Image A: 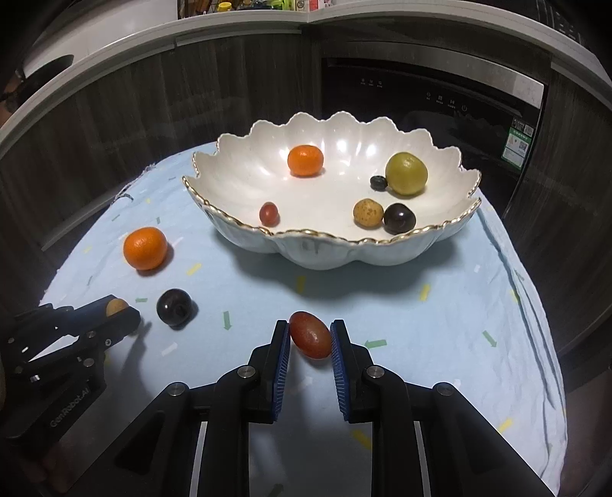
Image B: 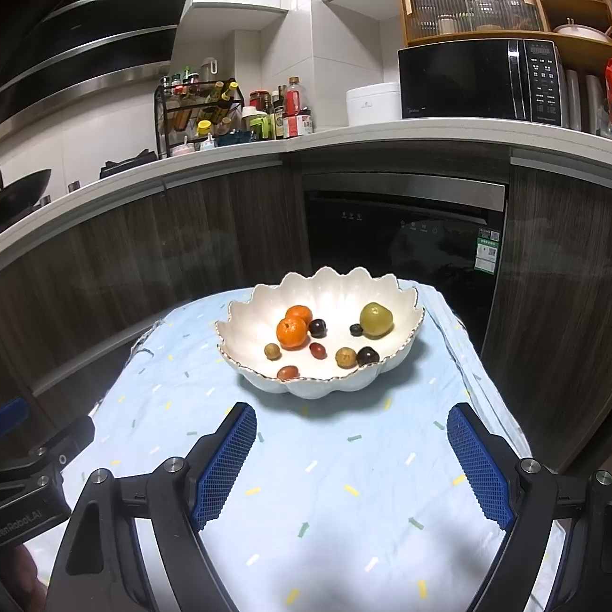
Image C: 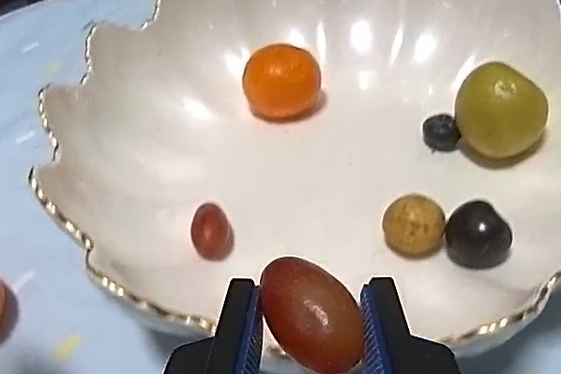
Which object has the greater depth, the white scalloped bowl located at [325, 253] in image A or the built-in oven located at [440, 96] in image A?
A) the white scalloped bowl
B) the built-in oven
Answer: B) the built-in oven
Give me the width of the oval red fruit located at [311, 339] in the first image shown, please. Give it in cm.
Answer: 1.8 cm.
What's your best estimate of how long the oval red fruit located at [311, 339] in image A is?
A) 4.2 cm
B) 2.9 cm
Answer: B) 2.9 cm
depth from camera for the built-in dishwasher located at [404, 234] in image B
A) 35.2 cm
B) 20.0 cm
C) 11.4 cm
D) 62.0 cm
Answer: D) 62.0 cm
